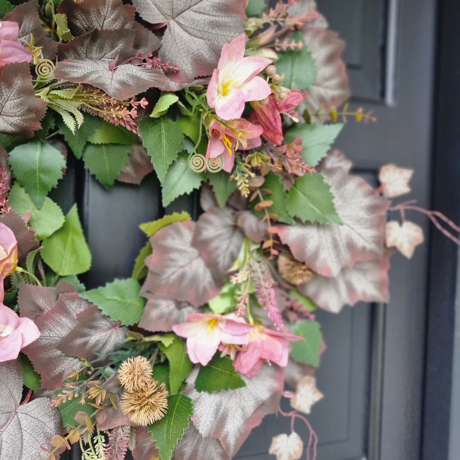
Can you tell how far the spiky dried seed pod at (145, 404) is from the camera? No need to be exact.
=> ~49 centimetres
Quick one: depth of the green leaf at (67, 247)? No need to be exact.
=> ~53 centimetres
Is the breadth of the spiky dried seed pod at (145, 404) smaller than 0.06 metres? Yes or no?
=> Yes
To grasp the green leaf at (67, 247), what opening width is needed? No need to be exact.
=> ~4 centimetres
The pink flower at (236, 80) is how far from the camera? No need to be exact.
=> ~48 centimetres
